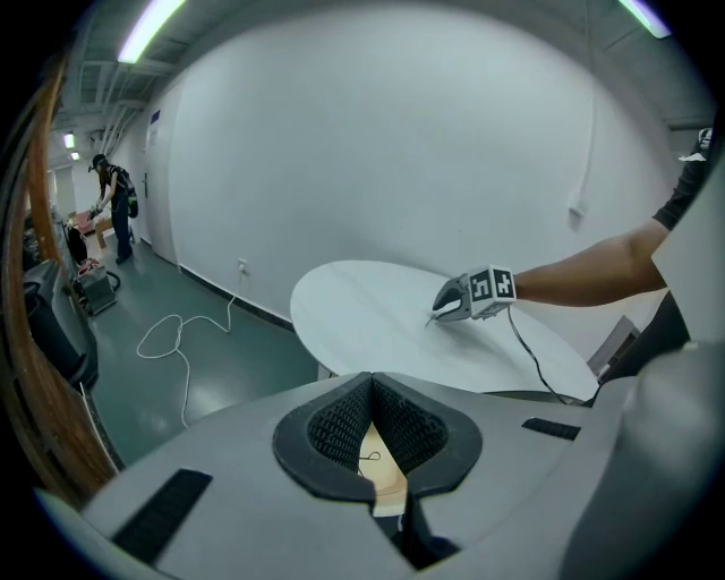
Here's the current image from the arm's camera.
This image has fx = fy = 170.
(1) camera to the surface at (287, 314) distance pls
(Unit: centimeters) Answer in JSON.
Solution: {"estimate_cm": 115.8}
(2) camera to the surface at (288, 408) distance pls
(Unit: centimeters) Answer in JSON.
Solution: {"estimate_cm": 6.1}
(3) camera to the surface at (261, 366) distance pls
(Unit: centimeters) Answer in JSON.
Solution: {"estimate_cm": 93.8}
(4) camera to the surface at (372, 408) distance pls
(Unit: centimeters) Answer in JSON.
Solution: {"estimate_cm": 9.8}
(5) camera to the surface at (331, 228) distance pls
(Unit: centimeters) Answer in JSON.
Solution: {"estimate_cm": 81.5}
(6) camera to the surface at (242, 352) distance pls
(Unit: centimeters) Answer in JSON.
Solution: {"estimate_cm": 96.8}
